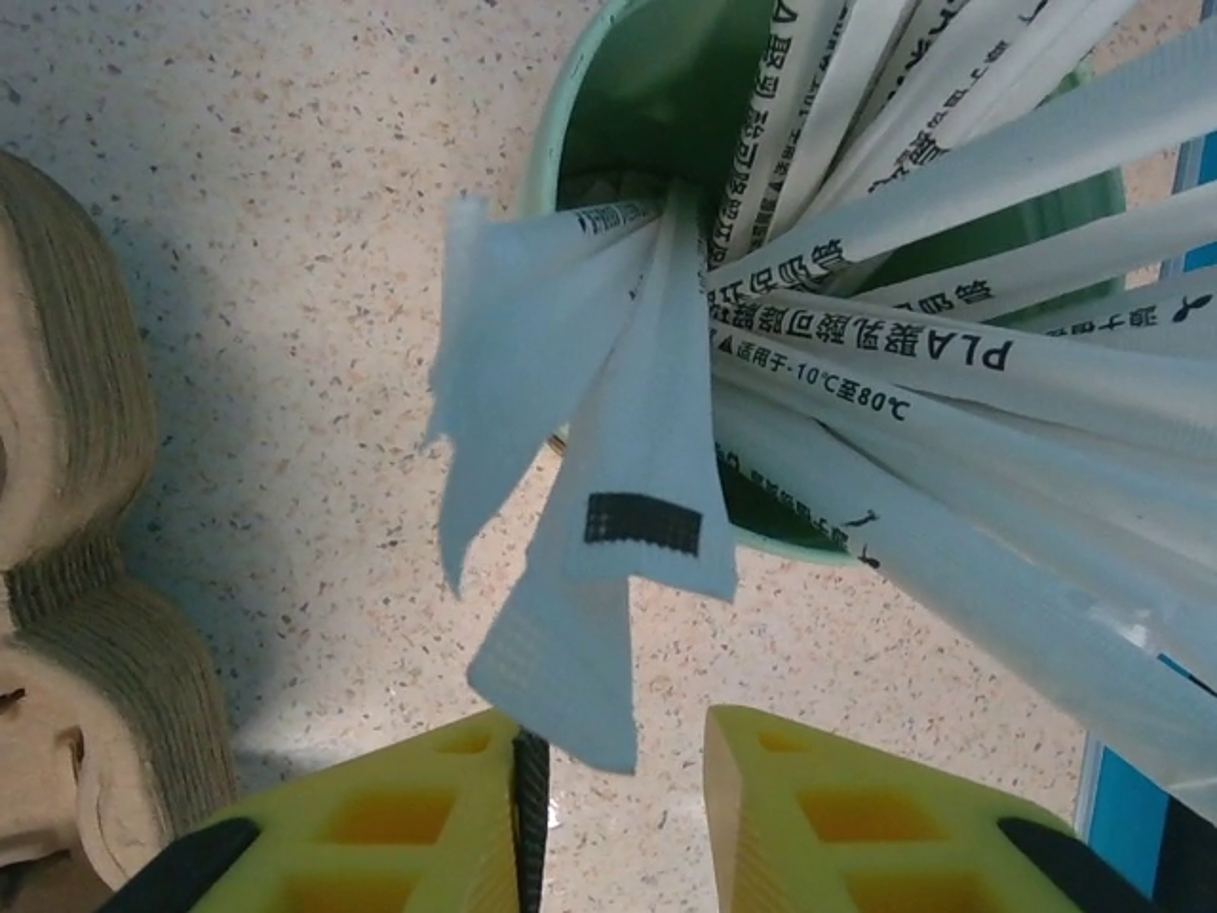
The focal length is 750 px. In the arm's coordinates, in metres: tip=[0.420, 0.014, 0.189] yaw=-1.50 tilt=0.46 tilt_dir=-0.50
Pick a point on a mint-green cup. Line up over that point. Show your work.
Mint-green cup: at (656, 67)
Spot straight below the gripper: (491, 527)
Offset right in the picture ≈ 0.027 m
Offset up in the picture ≈ 0.112 m
Picture right, in the arm's axes = (cos(yaw), sin(yaw)) = (cos(-1.50), sin(-1.50)) = (0.071, -0.997)
Picture up, in the arm's axes = (-sin(yaw), cos(yaw)) = (0.997, 0.071)
Move = offset right · picture right + offset up · picture up = 0.027 · (0.071, -0.997) + 0.112 · (0.997, 0.071) = (0.114, -0.019) m
Goal = tip + move = (0.420, 0.014) + (0.114, -0.019) = (0.534, -0.005) m
Length of the move = √(0.114² + (-0.019)²) = 0.116 m
Lined up to begin with (within 0.02 m)? 0.116 ≥ 0.02, so no
